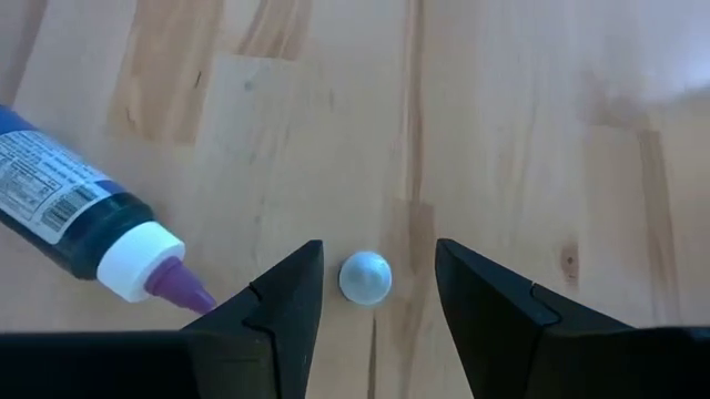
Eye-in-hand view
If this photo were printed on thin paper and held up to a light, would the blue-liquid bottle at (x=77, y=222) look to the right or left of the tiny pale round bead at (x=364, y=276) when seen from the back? right
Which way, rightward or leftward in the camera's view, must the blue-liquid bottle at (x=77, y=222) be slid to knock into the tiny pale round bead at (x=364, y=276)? rightward
